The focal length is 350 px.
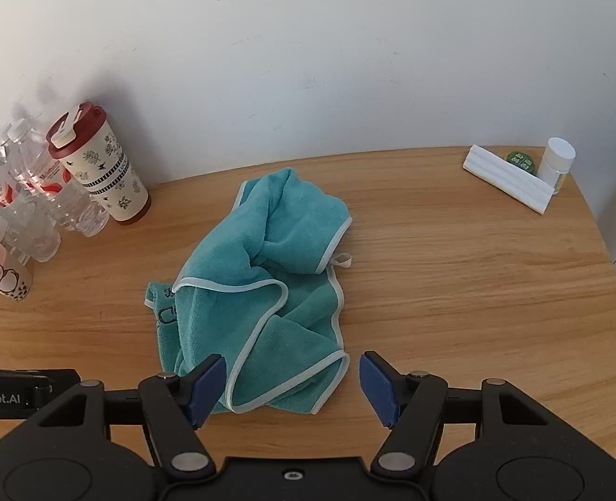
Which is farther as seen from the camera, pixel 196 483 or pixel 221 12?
pixel 221 12

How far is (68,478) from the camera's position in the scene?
0.136 feet

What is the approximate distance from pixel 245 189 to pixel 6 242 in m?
0.452

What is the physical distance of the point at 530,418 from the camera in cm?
6.8

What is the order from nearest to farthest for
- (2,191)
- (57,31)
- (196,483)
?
(196,483) < (57,31) < (2,191)

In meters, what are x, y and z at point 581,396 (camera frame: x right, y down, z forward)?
(0.295, 0.147, 0.272)

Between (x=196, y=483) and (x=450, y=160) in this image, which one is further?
(x=450, y=160)

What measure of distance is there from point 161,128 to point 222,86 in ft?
0.393

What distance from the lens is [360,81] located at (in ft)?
1.370

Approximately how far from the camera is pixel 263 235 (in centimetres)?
36.7

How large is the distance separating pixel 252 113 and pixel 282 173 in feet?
0.320

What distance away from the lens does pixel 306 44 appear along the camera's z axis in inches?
14.70

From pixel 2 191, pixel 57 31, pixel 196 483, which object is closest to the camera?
pixel 196 483

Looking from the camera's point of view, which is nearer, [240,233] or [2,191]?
[240,233]

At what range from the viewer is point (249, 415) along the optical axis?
32.9 centimetres

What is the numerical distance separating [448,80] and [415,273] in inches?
10.15

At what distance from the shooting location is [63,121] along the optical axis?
0.384 metres

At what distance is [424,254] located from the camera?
410 millimetres

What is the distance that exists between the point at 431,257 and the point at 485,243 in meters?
0.075

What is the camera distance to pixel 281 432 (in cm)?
31.4

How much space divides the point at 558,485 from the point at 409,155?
510mm

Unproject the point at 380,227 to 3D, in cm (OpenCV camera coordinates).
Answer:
(9.0, -2.9, 44.3)

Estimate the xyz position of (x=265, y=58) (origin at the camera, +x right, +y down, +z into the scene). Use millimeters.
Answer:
(-50, -236, 390)
